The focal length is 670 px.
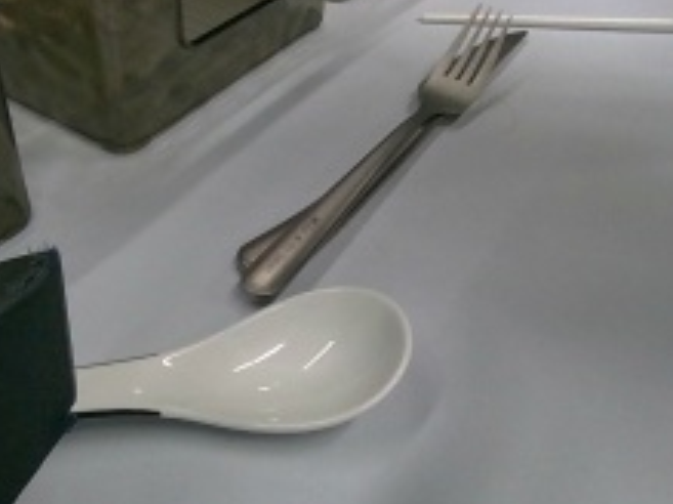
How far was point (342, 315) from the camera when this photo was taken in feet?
0.658

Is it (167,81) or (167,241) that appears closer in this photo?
(167,241)

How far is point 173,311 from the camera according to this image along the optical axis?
20.8 cm

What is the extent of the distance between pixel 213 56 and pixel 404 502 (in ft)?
0.614

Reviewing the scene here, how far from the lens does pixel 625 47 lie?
1.203 feet

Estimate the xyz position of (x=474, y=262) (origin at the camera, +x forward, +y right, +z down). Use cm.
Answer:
(23.7, 4.9, 0.4)

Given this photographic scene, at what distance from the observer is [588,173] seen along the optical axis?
282 millimetres

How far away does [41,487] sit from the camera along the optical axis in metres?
0.166

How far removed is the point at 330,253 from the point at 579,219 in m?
0.101

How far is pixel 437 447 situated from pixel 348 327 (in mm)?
43

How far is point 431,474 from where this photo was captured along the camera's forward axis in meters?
0.180

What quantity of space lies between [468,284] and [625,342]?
0.054m

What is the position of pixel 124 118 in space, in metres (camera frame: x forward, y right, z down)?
(0.244, -0.078, -0.049)

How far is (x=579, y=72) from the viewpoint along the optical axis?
1.124 feet

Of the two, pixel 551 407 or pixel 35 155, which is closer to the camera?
pixel 551 407

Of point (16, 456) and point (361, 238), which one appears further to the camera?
point (361, 238)

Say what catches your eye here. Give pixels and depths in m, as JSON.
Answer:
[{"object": "spoon", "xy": [299, 361], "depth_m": 0.199}, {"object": "fork", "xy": [376, 170], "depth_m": 0.260}]

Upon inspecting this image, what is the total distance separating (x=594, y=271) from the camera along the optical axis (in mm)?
241
